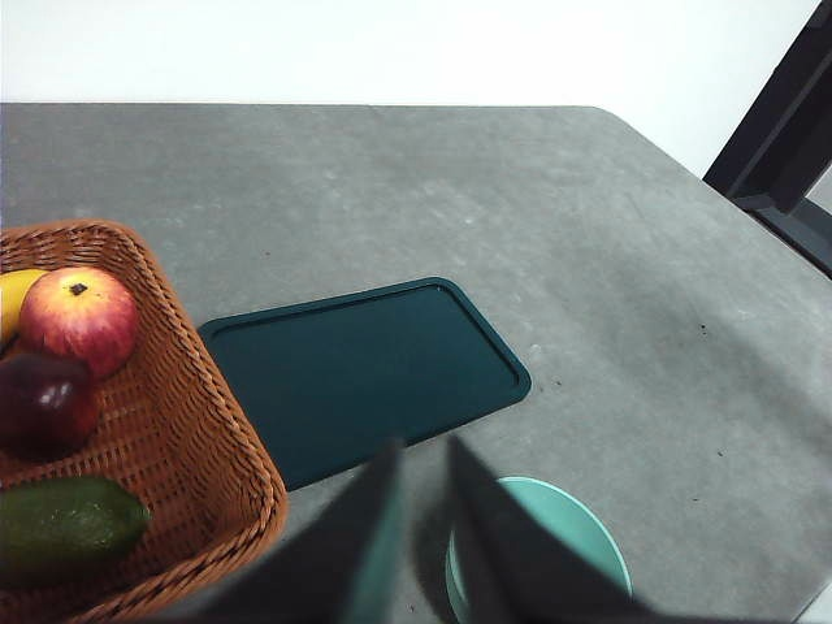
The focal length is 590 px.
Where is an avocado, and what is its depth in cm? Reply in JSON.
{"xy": [66, 523], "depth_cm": 29.5}
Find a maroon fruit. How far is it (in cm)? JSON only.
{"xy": [46, 403], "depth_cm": 33.4}
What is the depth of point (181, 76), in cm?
69.4
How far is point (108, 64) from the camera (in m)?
0.64
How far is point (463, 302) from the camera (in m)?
0.59
